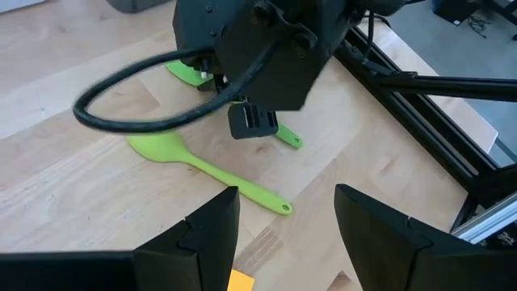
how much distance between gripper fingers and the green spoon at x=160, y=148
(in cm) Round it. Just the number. 21
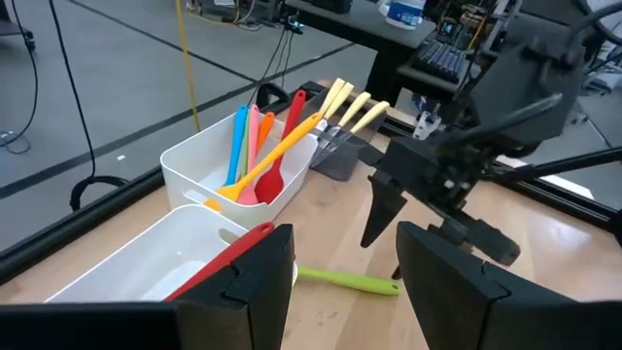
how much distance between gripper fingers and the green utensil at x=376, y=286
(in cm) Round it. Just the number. 30
